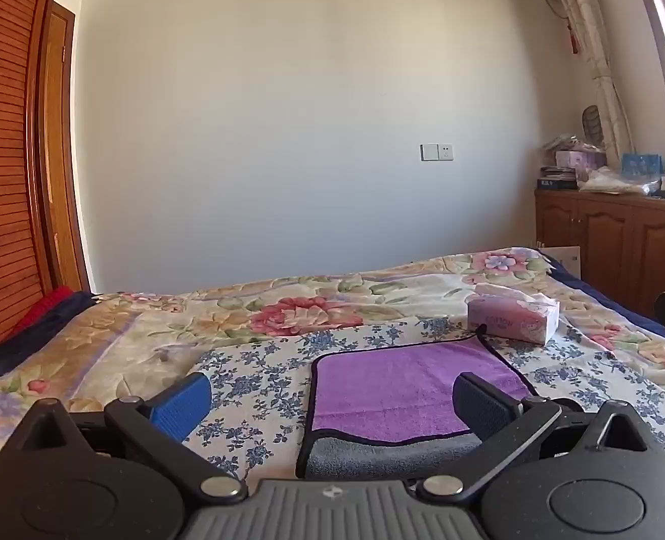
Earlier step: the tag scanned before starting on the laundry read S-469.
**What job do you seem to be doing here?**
Folding a towel on a bed.

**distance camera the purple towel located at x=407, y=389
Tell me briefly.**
The purple towel located at x=407, y=389 appears at a camera distance of 46.8 cm.

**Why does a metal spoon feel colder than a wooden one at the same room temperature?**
Metal conducts heat away from your skin faster than wood does.

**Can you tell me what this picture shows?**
It shows my gripper in front of a bed with floral covers, where a purple cloth with dark edging and a pink tissue box are lying.

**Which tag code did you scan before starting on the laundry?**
The tag code I scanned was S-469.

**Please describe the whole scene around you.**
I'm facing a bed covered with flower-patterned fabric, with a purple and grey cloth and a pink tissue box on top. Behind it is a plain pale wall with a pair of wall plates. A wooden cabinet piled with assorted items stands on the right, and reddish-brown slatted woodwork is on the left.

